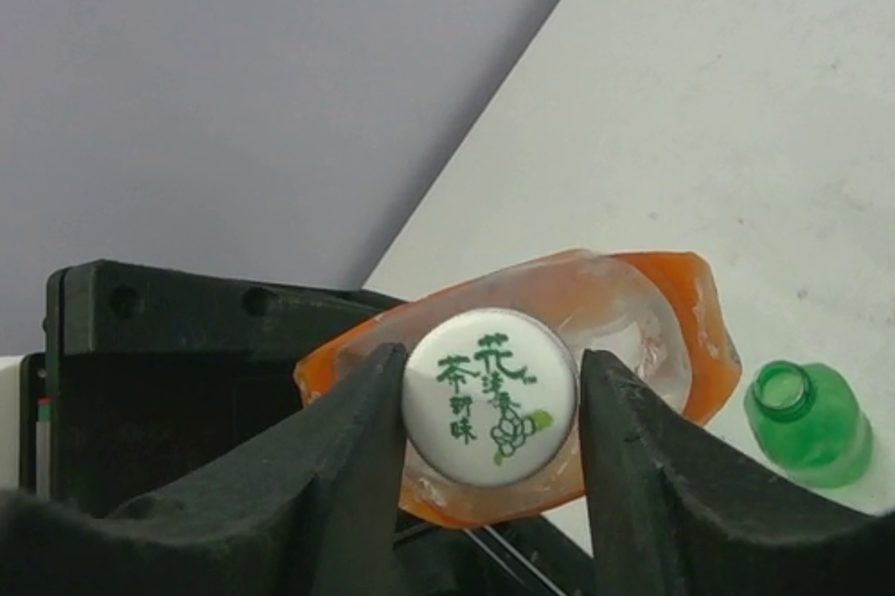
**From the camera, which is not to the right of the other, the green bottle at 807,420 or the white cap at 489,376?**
The white cap

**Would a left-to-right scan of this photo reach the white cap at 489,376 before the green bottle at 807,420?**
Yes

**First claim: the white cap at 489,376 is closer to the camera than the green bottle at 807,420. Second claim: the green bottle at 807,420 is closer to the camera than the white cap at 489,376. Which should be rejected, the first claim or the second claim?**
The second claim

